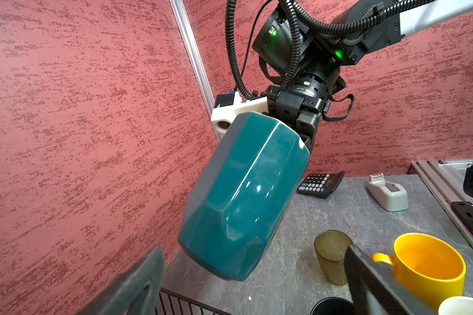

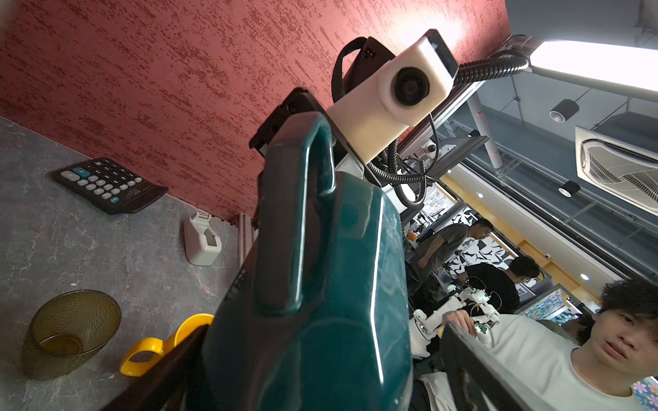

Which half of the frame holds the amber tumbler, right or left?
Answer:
left
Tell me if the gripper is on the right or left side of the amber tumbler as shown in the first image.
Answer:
left
